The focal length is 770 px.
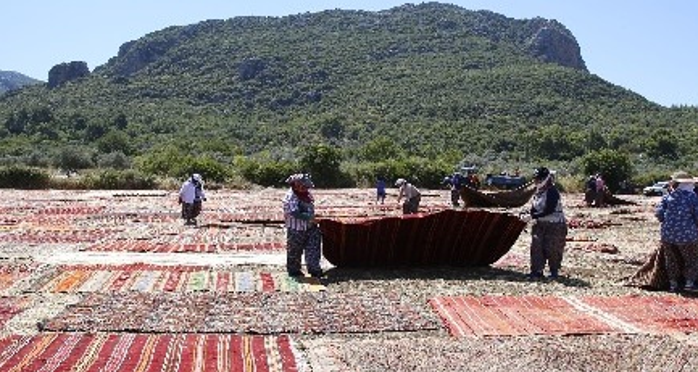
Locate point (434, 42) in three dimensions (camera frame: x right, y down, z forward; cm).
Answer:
(868, -1456, 7853)

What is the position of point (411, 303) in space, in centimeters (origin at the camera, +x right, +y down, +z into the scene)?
(59, 111, 724)

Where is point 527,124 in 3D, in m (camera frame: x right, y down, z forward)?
(12.98, -4.44, 55.86)

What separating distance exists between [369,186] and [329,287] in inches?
1100

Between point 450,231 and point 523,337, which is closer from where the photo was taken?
point 523,337

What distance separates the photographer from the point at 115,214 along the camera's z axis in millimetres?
17923

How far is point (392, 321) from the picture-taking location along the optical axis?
644 cm

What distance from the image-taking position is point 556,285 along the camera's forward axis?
8.46 metres

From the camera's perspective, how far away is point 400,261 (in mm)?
9521

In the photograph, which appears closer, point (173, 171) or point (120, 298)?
point (120, 298)

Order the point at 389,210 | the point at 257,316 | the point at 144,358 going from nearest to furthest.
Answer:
the point at 144,358 → the point at 257,316 → the point at 389,210

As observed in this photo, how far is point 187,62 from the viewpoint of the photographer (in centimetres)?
7923

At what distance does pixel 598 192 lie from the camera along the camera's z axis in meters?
23.8

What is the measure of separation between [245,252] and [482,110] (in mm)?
49832

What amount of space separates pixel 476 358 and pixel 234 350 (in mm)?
1699

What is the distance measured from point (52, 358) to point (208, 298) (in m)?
2.31

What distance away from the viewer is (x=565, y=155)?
48941mm

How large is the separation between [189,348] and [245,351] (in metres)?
0.41

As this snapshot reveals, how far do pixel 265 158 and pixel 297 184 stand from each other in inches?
1467

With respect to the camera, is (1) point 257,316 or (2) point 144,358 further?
(1) point 257,316

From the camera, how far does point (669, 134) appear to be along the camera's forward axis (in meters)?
49.9

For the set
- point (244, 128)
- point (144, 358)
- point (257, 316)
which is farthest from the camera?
point (244, 128)

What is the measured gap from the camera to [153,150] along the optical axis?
168 ft
